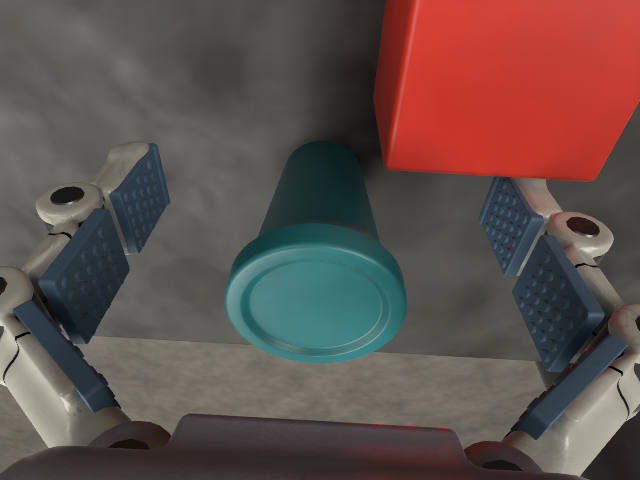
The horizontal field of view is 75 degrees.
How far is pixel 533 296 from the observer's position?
107 millimetres

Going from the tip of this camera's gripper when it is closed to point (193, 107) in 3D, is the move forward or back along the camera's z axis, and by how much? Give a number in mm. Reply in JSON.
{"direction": "forward", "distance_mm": 21}

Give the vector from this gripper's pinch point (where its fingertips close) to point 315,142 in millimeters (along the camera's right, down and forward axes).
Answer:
(-4, -19, 25)

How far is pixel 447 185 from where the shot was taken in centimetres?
17.8

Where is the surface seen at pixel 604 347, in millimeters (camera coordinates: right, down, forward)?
(54, 21, 80)

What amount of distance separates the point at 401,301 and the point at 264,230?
1.78 inches

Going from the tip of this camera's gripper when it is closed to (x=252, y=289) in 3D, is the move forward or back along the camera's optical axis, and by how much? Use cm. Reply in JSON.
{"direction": "back", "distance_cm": 2.2}

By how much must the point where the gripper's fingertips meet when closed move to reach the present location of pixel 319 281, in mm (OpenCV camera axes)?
(-2, 30, -25)

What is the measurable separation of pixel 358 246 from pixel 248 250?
2.9 centimetres

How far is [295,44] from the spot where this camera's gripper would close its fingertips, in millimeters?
49

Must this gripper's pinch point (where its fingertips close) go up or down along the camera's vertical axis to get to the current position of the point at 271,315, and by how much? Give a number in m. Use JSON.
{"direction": "down", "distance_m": 0.041}

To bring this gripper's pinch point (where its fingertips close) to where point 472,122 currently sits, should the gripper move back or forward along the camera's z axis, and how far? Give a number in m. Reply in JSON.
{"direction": "back", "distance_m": 0.032}

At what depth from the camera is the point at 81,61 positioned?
150 mm

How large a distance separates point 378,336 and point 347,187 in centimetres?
4.9

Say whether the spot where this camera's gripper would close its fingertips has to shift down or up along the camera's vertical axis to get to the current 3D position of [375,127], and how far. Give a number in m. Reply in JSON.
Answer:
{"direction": "up", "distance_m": 0.024}

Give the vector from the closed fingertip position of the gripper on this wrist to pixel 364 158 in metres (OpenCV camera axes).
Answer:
(0.016, -0.014, 0.033)

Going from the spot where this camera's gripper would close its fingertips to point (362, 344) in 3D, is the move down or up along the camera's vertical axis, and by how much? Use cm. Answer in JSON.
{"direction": "down", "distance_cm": 5.1}

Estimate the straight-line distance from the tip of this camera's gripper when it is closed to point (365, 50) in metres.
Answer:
0.048

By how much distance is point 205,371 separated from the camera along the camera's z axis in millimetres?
1851

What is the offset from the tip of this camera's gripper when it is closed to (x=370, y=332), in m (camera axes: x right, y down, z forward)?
(0.013, 0.047, -0.011)
